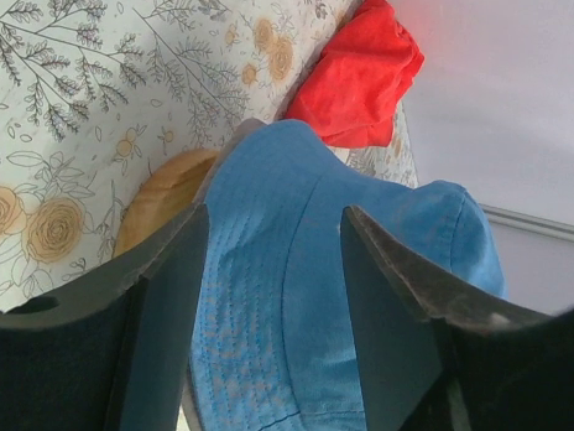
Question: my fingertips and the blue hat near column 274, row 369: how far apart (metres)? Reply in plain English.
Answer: 0.131m.

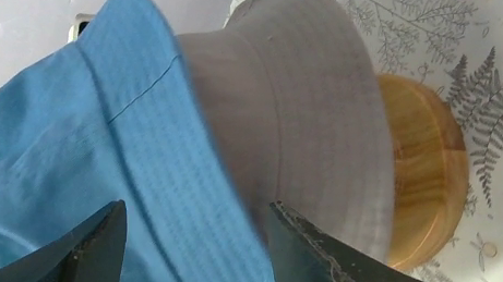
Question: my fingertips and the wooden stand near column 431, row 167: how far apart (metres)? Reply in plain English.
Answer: 0.192m.

